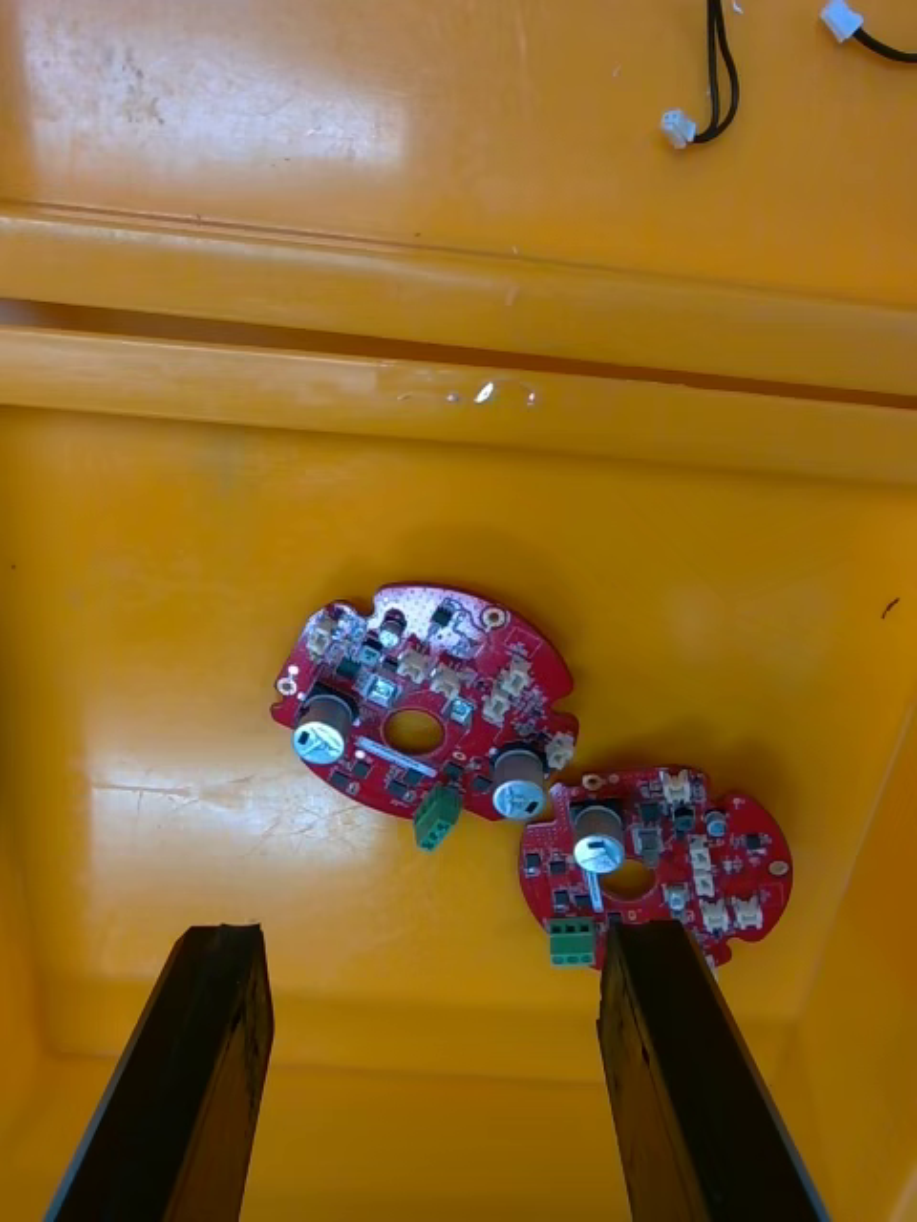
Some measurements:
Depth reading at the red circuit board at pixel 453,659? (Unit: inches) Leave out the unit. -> 8.8
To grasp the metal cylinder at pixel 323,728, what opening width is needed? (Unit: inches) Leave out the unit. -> 0.6
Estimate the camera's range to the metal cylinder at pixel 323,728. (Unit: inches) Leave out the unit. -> 8.7
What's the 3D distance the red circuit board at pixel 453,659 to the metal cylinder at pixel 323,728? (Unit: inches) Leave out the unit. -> 1.7
